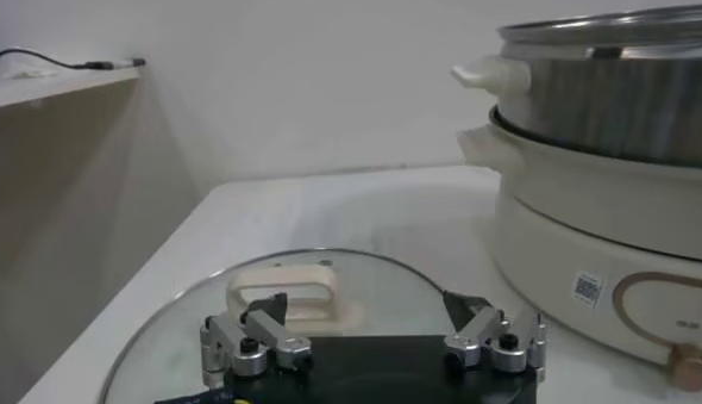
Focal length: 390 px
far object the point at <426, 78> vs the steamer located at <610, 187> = The point at <426, 78>.
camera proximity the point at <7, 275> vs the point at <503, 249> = The point at <503, 249>.
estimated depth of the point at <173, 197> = 72.0 cm.
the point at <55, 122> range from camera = 67.0 cm.
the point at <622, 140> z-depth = 22.5 cm.
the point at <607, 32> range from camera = 21.4 cm.
